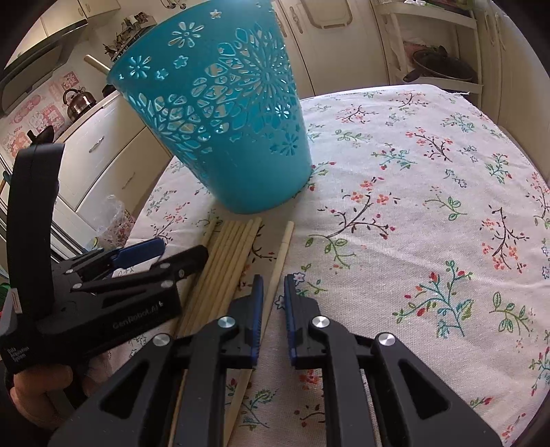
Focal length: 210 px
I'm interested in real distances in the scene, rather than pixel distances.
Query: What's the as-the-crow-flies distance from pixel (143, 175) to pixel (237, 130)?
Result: roughly 1.392 m
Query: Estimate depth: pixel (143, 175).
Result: 1.178 m or so.
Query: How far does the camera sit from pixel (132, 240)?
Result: Pixel (132, 240) sits about 0.230 m away.
